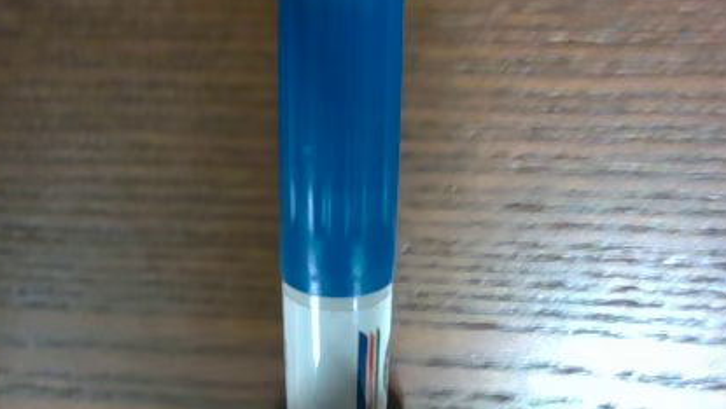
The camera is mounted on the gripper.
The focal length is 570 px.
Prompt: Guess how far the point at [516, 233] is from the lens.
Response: Maybe 3.3 in.

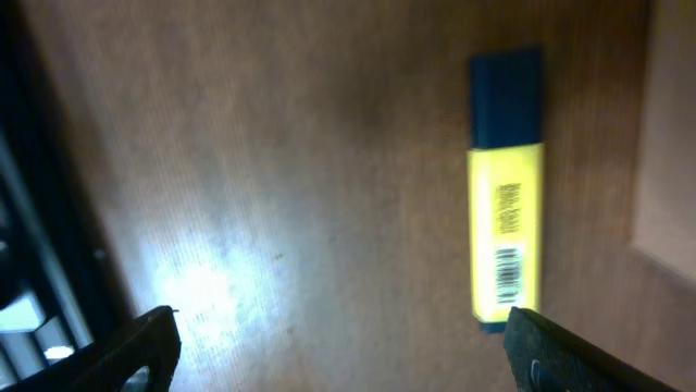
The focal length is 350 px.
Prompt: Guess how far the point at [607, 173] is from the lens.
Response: Maybe 5.6 in.

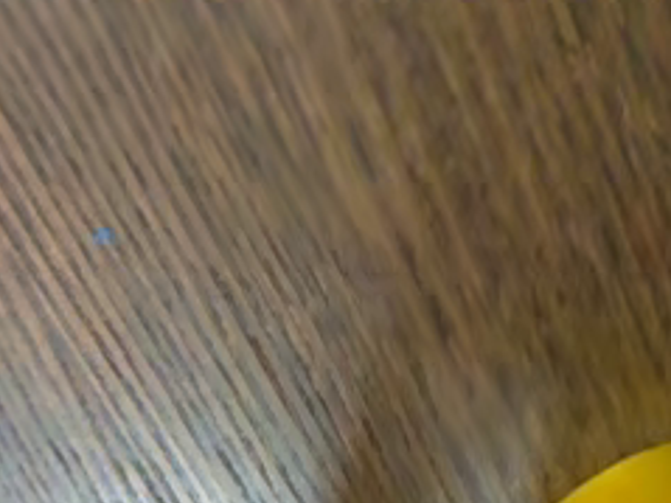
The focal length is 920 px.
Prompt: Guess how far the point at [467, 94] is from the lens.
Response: Maybe 3.0 in.

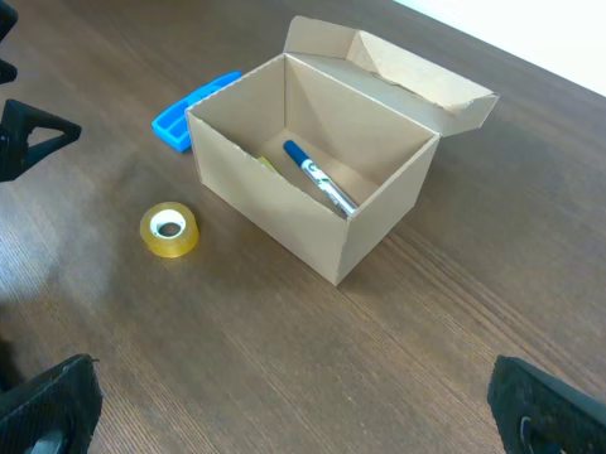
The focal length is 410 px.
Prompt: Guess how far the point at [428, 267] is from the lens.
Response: Maybe 15.7 in.

